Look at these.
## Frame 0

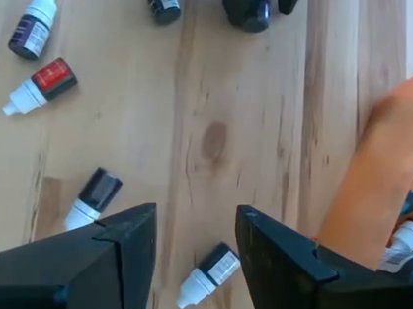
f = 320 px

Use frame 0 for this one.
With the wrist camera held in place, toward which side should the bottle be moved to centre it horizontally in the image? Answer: Right.
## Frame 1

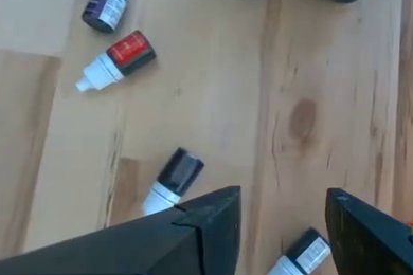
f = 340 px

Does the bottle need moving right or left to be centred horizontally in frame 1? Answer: Right.
